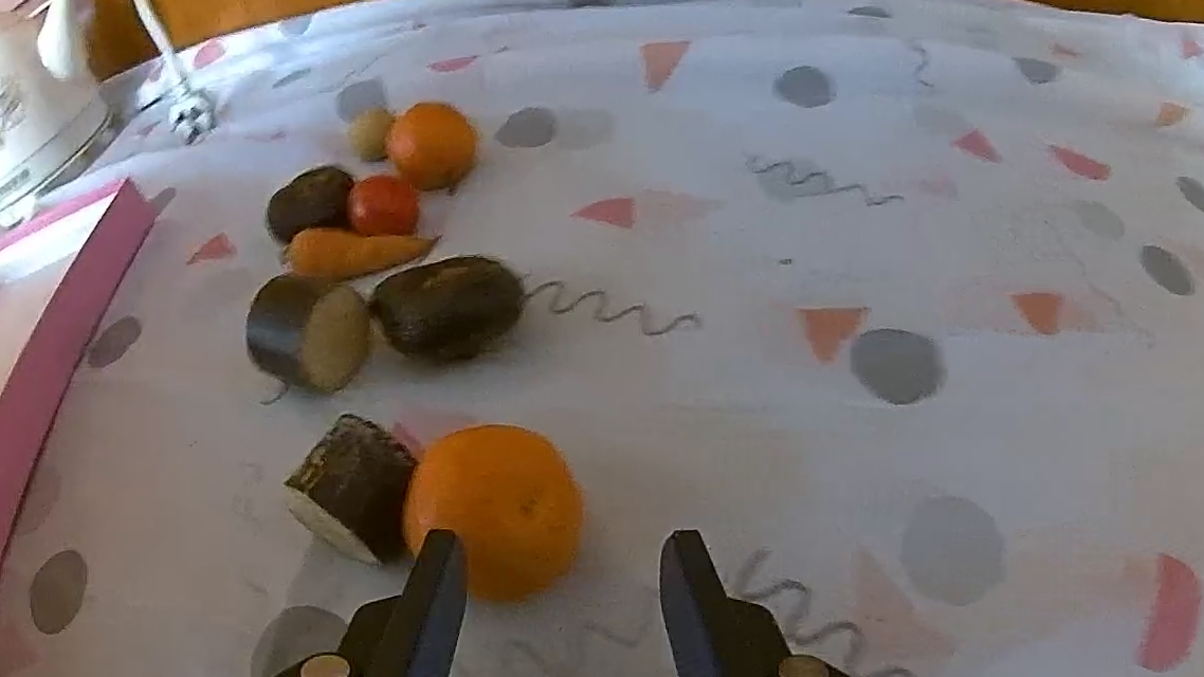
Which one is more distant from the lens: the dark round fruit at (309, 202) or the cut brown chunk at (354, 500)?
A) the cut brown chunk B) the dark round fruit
B)
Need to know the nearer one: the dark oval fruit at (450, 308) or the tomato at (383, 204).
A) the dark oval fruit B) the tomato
A)
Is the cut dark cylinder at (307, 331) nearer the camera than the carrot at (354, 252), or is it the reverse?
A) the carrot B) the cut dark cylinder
B)
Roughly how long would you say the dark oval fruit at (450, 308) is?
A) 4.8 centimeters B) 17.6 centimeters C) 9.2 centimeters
A)
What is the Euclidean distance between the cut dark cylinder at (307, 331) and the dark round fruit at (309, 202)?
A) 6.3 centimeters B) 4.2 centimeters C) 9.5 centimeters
C)
